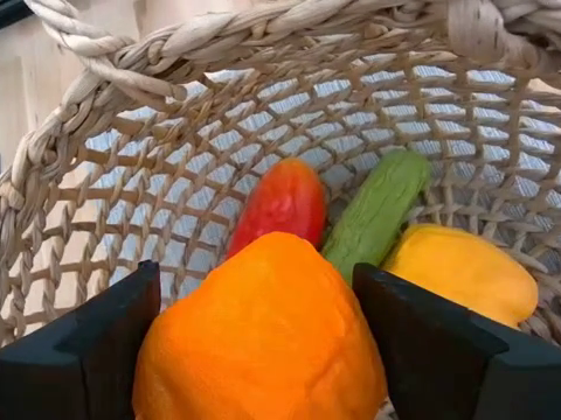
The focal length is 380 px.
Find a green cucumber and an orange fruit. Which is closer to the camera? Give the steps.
Green cucumber: at (378, 210), depth ≈ 24.0 cm
Orange fruit: at (263, 333), depth ≈ 7.7 cm
Compare the depths: 7.7 < 24.0
Closer to the camera: orange fruit
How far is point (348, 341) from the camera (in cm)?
8.0
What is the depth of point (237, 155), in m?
0.27
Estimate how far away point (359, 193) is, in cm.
25.2
